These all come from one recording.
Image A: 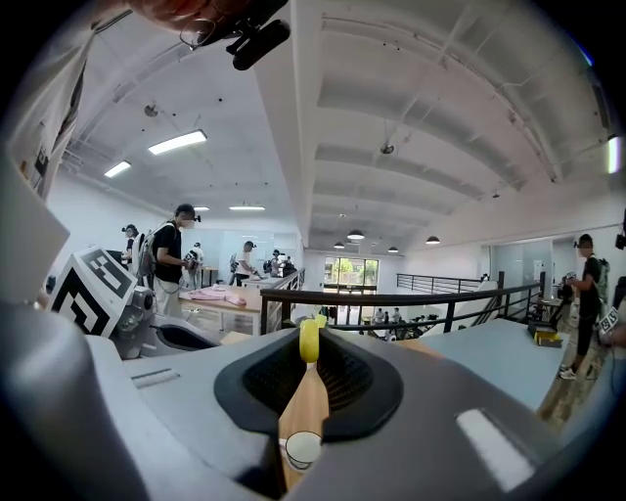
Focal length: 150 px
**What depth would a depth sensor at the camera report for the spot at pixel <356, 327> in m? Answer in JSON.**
{"result_m": 0.99}

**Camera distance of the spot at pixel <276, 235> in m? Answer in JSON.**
{"result_m": 5.76}

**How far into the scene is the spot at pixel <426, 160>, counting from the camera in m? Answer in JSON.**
{"result_m": 2.60}

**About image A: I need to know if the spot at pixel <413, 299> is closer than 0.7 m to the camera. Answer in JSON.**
{"result": false}

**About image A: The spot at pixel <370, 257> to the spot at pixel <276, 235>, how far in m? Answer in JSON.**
{"result_m": 4.32}

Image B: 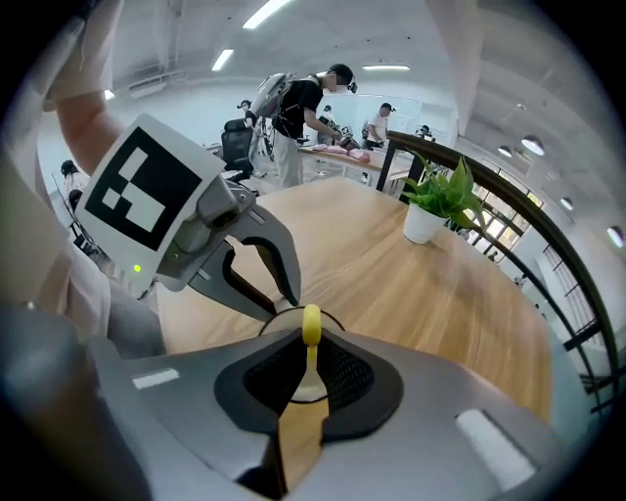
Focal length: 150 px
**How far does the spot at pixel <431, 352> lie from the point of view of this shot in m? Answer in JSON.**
{"result_m": 0.18}

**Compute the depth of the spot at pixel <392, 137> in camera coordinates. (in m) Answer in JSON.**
{"result_m": 0.55}

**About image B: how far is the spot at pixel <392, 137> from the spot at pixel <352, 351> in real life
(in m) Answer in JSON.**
{"result_m": 0.85}

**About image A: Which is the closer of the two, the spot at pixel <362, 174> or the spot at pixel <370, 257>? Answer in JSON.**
{"result": "spot at pixel <362, 174>"}

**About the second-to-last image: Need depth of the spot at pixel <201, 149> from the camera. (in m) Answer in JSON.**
{"result_m": 2.52}

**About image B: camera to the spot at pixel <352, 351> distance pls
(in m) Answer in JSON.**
{"result_m": 0.07}

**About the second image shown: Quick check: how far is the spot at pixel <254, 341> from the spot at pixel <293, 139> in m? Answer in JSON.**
{"result_m": 1.59}

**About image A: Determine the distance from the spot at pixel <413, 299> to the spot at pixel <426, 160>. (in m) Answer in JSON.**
{"result_m": 3.55}

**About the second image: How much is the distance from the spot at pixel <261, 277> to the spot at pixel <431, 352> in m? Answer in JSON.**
{"result_m": 0.33}

